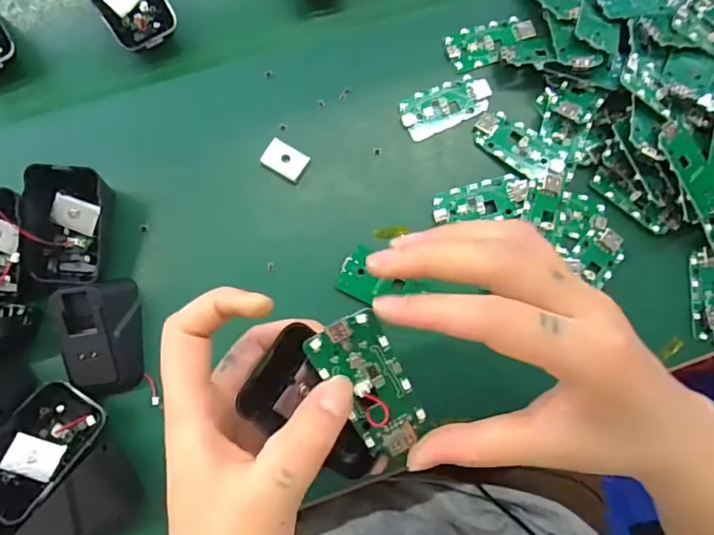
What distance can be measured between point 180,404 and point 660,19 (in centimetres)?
39.3

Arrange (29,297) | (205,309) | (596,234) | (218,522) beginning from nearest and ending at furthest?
1. (218,522)
2. (205,309)
3. (29,297)
4. (596,234)

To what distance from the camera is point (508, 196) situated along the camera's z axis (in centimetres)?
33.8

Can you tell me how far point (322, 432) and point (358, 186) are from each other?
0.194m

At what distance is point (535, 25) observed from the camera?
0.364 m

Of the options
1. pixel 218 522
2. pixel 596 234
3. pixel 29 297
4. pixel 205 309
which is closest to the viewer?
pixel 218 522

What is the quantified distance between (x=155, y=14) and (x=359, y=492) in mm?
389

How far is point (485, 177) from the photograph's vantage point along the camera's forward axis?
1.121 ft

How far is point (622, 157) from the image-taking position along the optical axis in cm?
33.6

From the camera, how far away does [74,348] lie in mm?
288

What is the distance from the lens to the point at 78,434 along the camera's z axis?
28.8cm

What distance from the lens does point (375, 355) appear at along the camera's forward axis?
20.7 cm

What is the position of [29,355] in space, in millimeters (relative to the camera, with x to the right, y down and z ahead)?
(-205, 55, 310)

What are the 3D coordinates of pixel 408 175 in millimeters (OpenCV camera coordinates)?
(35, -63, 345)

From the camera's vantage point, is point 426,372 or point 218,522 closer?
point 218,522

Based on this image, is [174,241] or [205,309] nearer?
[205,309]

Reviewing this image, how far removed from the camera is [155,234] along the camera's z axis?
33.5cm

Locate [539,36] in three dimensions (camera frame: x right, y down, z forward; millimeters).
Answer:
(131, -165, 361)

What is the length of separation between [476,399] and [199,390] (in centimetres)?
19.7

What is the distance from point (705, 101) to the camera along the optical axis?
1.085ft

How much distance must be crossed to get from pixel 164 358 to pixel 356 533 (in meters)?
0.248

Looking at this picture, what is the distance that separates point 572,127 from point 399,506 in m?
0.317

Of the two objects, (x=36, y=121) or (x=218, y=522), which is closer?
(x=218, y=522)
